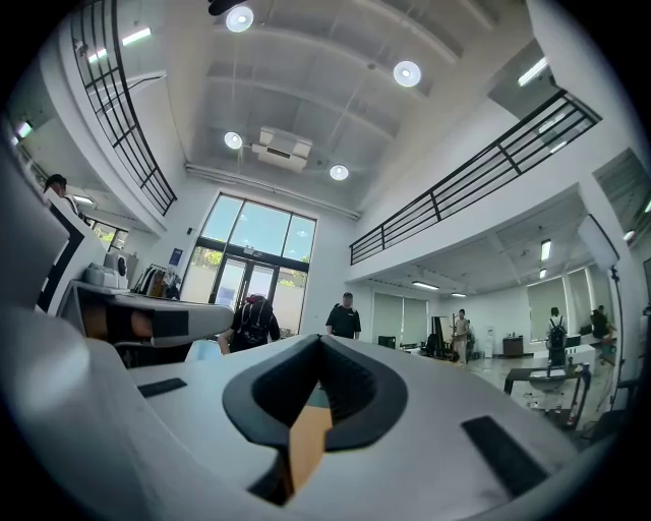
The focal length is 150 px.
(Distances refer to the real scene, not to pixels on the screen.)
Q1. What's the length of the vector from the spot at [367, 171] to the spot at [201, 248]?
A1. 550.6 centimetres or so.

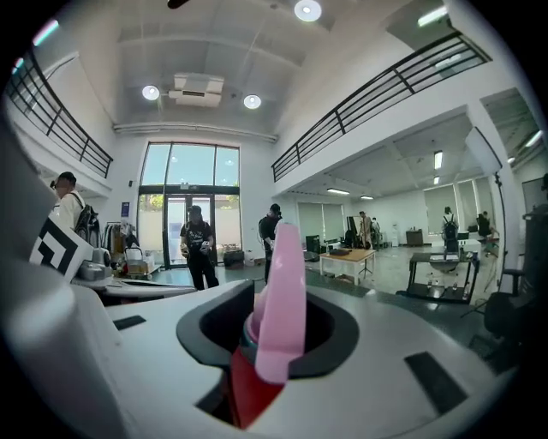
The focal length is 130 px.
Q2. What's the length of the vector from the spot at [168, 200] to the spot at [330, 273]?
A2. 515.1 centimetres or so.

